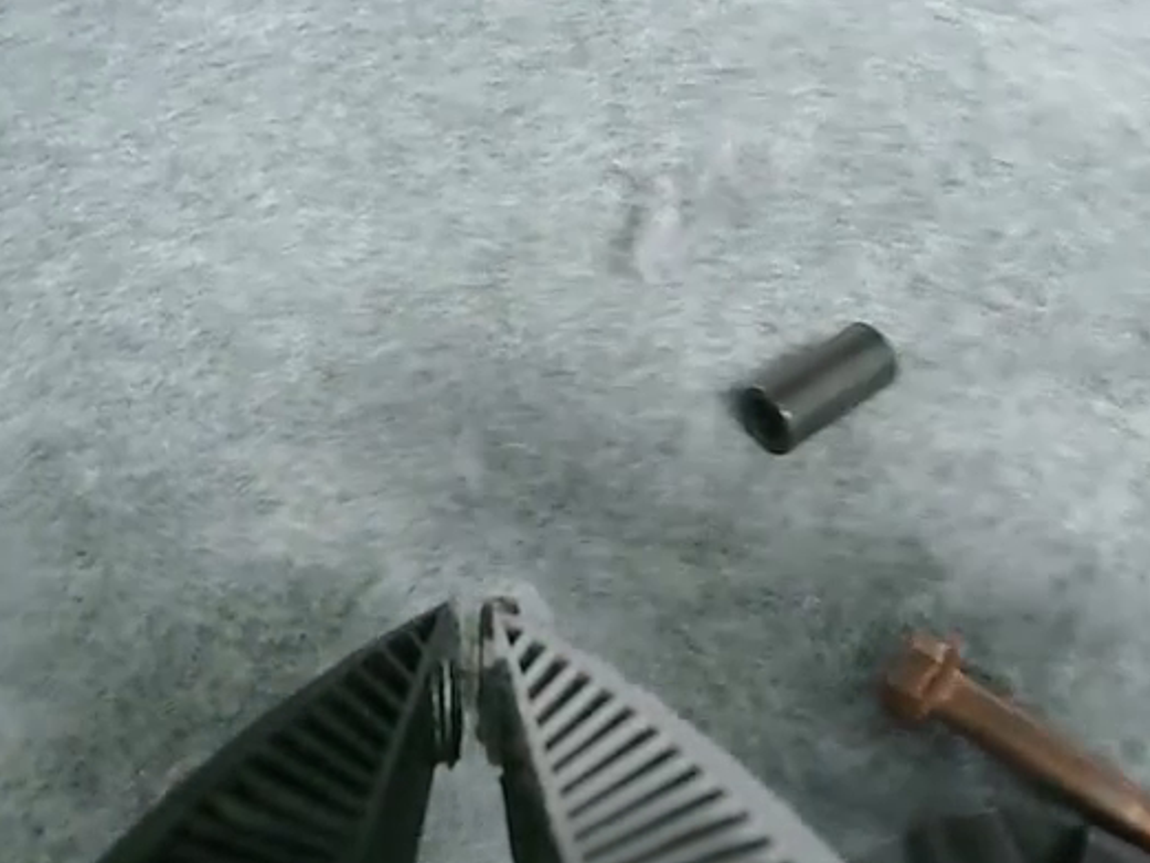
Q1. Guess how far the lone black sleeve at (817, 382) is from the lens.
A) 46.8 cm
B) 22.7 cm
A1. B

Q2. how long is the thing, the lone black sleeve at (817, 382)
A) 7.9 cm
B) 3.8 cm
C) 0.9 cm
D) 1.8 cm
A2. B

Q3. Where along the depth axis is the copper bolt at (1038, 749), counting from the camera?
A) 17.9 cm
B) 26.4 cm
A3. A

